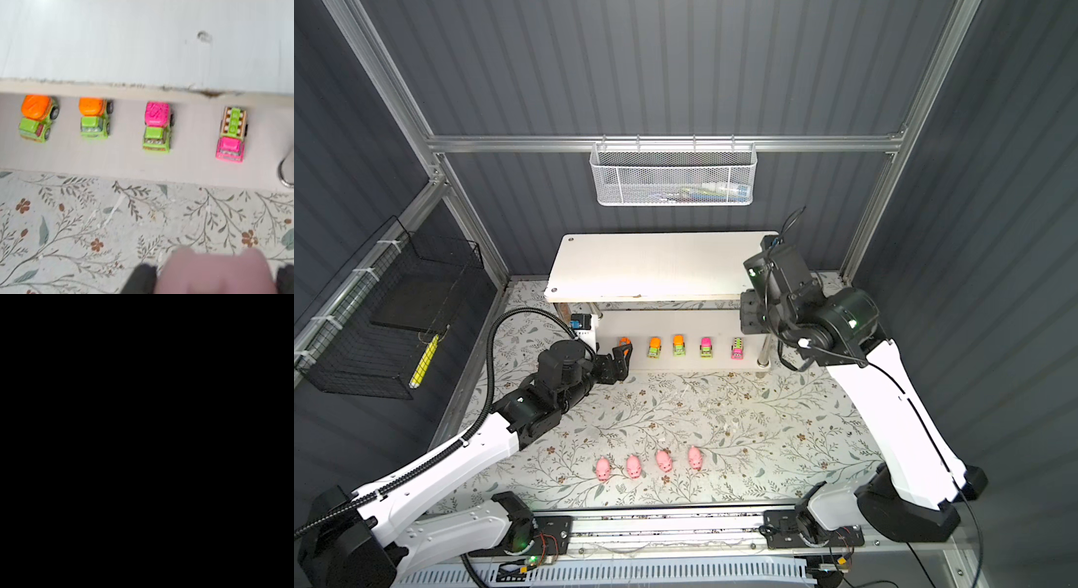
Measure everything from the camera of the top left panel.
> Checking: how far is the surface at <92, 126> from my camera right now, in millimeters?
438 millimeters
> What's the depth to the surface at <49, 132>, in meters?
0.476 meters
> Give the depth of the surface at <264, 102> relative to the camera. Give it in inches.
6.2 inches
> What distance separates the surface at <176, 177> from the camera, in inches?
17.2 inches
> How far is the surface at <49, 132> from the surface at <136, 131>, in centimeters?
9.9 centimeters
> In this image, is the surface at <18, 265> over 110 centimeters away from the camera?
No
